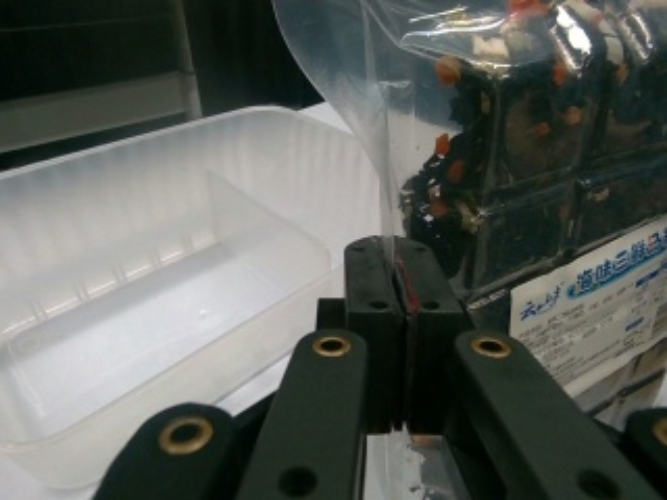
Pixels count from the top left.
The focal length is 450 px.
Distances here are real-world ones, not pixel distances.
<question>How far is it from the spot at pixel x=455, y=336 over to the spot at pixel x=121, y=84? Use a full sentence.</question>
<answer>The straight-line distance between the spot at pixel x=455, y=336 and the spot at pixel x=121, y=84 is 181.2 centimeters.</answer>
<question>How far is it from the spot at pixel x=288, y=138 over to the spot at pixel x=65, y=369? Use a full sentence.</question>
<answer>The straight-line distance between the spot at pixel x=288, y=138 and the spot at pixel x=65, y=369 is 20.4 centimeters.</answer>
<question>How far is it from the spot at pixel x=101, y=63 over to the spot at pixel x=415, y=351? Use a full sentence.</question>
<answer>The straight-line distance between the spot at pixel x=101, y=63 and the spot at pixel x=415, y=351 is 179.9 centimeters.</answer>
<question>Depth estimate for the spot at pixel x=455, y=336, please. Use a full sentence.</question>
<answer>The photo places the spot at pixel x=455, y=336 at a depth of 7.6 centimeters.</answer>
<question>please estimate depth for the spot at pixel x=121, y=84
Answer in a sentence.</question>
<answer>The distance from the camera to the spot at pixel x=121, y=84 comes out to 160.3 centimeters.</answer>
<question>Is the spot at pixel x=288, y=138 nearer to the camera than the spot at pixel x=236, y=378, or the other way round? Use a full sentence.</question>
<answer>Checking the spot at pixel x=236, y=378 against the spot at pixel x=288, y=138, the one with less depth is the spot at pixel x=236, y=378.</answer>
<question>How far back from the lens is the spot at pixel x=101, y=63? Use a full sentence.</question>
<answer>The camera is separated from the spot at pixel x=101, y=63 by 154.6 centimeters.</answer>
